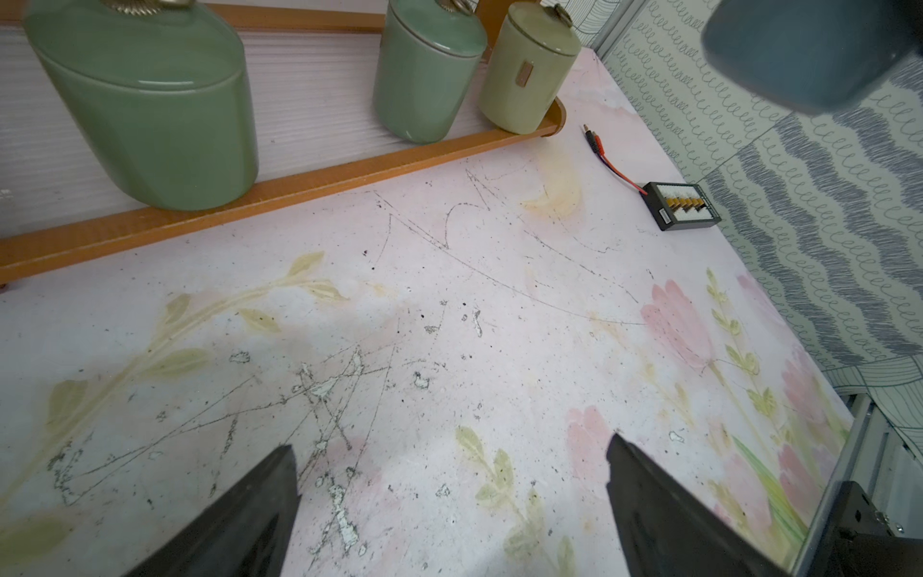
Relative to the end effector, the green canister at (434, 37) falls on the left.
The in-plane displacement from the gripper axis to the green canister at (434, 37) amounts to 15 millimeters to the left and 129 millimeters up.
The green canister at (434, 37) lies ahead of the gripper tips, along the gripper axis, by 217 millimeters.
